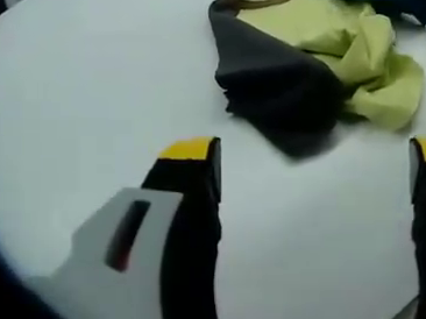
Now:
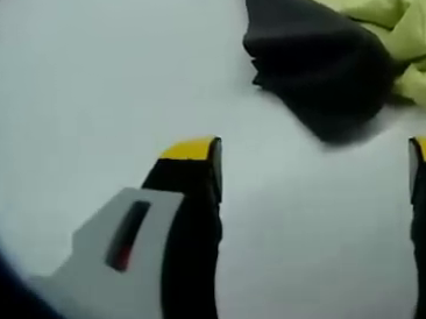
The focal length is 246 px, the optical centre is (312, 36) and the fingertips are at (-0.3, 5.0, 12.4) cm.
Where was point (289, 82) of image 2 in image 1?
[256, 108]
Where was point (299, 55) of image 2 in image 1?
[262, 85]
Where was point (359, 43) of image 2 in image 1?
[312, 72]
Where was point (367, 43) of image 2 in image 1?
[319, 72]
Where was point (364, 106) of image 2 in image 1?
[320, 125]
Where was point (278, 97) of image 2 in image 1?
[248, 121]
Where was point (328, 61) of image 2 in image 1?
[287, 88]
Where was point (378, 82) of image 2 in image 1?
[330, 104]
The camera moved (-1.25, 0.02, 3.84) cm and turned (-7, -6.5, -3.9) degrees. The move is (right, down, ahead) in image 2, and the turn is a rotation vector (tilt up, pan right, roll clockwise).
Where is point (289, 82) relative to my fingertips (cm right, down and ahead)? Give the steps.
In image 1: (256, 108)
Lens distortion: too large to triangulate
Estimated depth ~ 19.4 cm
Right of the camera = (x - centre x) * depth / focal length = (289 - 312) * 19.4 / 246 = -1.8 cm
Down from the camera = (y - centre y) * depth / focal length = (82 - 36) * 19.4 / 246 = 3.6 cm
From the fingertips = (right, down, depth) - fingertips = (-1.8, 3.6, 19.4) - (-0.3, 5.0, 12.4) = (-1.5, -1.4, 7.0) cm
Between the fingers? no
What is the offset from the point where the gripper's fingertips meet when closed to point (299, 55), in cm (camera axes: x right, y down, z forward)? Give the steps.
In image 1: (262, 85)
Lens distortion: too large to triangulate
Estimated depth ~ 19.2 cm
Right of the camera = (x - centre x) * depth / focal length = (299 - 312) * 19.2 / 246 = -1.0 cm
Down from the camera = (y - centre y) * depth / focal length = (55 - 36) * 19.2 / 246 = 1.5 cm
From the fingertips = (right, down, depth) - fingertips = (-1.0, 1.5, 19.2) - (-0.3, 5.0, 12.4) = (-0.7, -3.5, 6.8) cm
Between the fingers? no
